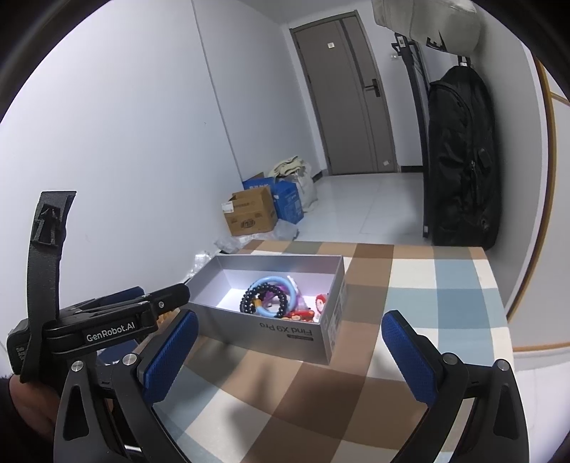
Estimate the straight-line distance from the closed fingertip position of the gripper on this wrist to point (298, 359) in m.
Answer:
0.098

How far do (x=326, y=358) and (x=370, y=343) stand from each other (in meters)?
0.048

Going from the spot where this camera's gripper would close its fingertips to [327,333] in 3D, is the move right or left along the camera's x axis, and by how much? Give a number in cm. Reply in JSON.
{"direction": "right", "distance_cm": 3.0}

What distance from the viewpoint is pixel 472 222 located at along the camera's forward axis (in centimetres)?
33.0

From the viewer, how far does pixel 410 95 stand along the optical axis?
5.226 ft

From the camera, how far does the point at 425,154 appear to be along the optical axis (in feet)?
2.547

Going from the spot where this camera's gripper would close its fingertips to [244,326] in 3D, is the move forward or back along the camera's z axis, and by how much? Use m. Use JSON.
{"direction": "forward", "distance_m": 0.065}

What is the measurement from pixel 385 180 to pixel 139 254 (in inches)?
83.87

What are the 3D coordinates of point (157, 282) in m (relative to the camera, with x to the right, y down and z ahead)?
(-0.669, 0.173, 0.947)

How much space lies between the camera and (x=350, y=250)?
34.8cm

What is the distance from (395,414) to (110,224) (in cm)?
108.8

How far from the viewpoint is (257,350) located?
0.215 m

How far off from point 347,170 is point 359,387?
2.577 m

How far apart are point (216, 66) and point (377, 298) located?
164.4cm

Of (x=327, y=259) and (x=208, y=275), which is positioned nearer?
(x=327, y=259)

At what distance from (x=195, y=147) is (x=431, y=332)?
130.2cm

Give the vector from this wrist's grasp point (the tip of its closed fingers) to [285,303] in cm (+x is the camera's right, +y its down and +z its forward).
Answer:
(-0.7, 2.3, 10.0)

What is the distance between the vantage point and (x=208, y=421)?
0.475 feet

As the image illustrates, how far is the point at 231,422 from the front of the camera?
0.144m

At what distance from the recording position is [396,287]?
0.248 metres

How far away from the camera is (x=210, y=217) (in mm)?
1225

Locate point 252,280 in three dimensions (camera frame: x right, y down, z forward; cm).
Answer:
(-5.4, 4.6, 30.1)

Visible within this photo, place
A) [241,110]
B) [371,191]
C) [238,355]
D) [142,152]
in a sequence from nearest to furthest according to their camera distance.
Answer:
[238,355] < [142,152] < [241,110] < [371,191]

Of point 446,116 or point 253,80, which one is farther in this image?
point 253,80

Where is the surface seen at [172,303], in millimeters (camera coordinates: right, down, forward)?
(-92, 44, 149)

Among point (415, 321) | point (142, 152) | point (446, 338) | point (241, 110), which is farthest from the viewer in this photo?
point (241, 110)

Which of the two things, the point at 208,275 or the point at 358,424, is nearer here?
the point at 358,424
